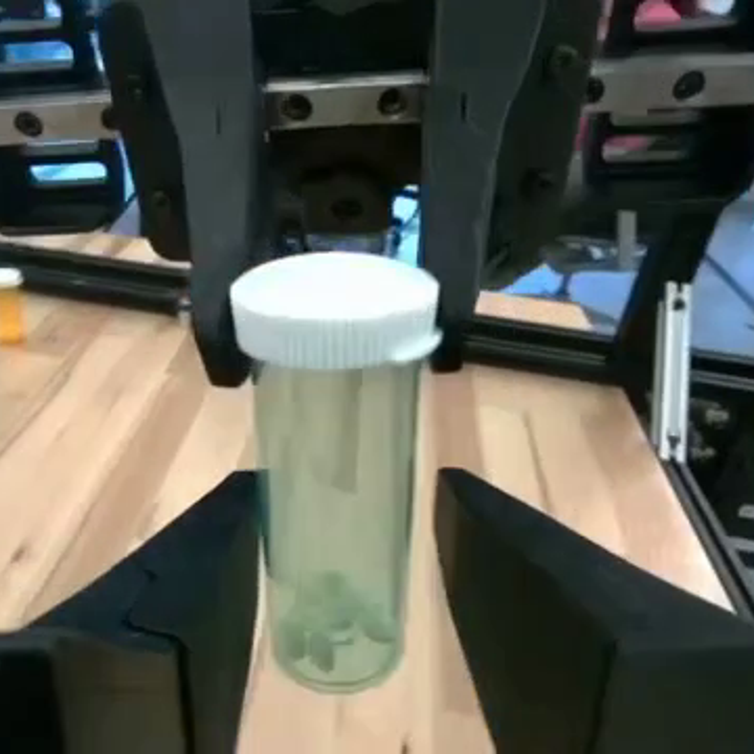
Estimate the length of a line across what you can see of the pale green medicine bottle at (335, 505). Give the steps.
Actual span ≈ 6.5 cm
Opposite edges: (335, 252), (335, 692)
Span in pixels = 692 - 252 = 440 px
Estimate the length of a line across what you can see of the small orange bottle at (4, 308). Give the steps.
Actual span ≈ 6.6 cm
Opposite edges: (3, 268), (6, 343)
Span in pixels = √((6 - 3)² + (343 - 268)²) = 75 px
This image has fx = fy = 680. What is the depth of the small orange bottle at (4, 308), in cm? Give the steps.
Distance = focal length · actual span / span in pixels = 680 · 6.6 / 75 = 59.8 cm
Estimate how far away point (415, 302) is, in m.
0.079
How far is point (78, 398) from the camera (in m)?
0.526
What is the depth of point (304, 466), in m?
0.086
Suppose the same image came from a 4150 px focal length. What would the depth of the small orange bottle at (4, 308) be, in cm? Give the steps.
Distance = focal length · actual span / span in pixels = 4150 · 6.6 / 75 = 365.2 cm
